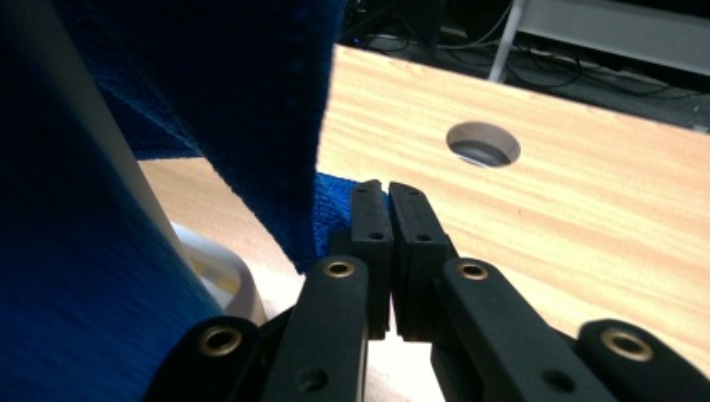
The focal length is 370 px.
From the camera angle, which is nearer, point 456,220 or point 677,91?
point 456,220

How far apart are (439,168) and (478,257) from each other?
0.07 metres

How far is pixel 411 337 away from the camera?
83 millimetres

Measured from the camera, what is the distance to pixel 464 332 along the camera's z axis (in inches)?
2.41

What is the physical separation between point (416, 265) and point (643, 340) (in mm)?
39

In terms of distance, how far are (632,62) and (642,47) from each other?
0.46 m

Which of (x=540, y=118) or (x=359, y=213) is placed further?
(x=540, y=118)

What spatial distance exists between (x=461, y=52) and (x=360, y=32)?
479mm

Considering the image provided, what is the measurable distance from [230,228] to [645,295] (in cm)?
21.3

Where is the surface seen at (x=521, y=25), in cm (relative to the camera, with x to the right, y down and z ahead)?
(59.6, -62.3, 128.7)

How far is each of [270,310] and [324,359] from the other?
0.417ft

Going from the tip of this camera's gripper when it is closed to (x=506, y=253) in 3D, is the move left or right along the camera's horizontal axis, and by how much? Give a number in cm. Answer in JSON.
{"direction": "right", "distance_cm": 7.0}

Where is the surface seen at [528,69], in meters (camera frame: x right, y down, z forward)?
(0.767, -0.578, 1.595)

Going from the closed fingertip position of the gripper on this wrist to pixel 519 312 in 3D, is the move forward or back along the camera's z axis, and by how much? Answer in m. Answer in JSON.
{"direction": "back", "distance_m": 0.053}

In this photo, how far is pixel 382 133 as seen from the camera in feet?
0.84

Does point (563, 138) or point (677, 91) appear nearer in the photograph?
point (563, 138)

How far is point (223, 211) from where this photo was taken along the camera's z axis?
21.2 cm

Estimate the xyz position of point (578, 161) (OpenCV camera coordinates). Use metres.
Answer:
(0.147, -0.026, 0.237)

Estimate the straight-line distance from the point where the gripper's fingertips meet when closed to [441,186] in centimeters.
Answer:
11.8

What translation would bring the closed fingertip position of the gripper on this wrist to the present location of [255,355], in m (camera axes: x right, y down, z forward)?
(-0.024, 0.017, -0.057)

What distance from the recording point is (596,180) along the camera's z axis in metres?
0.23

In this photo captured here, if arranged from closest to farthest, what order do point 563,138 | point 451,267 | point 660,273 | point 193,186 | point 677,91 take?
point 451,267, point 660,273, point 193,186, point 563,138, point 677,91

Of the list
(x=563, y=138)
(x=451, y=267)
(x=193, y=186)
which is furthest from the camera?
(x=563, y=138)

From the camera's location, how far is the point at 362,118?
0.27m

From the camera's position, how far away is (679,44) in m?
1.11

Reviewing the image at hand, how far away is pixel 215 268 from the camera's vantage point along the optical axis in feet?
0.53

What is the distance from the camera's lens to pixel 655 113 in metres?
1.39
